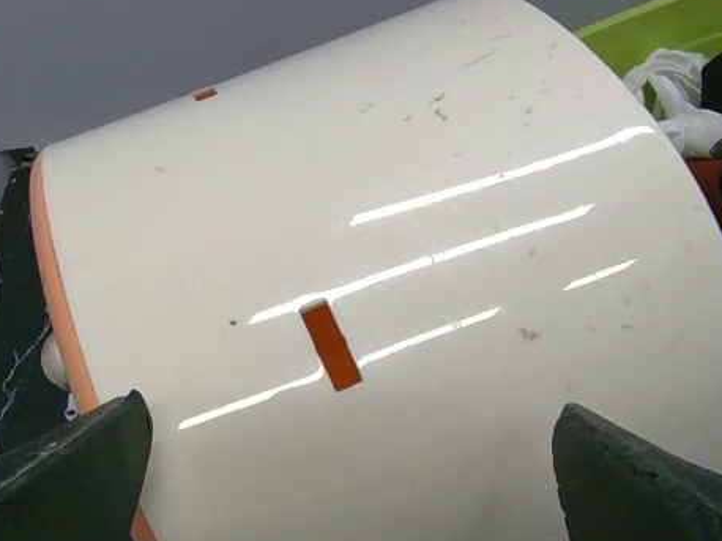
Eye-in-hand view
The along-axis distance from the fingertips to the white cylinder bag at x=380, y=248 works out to 1.8 inches.
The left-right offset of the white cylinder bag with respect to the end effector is 0.3 inches right.
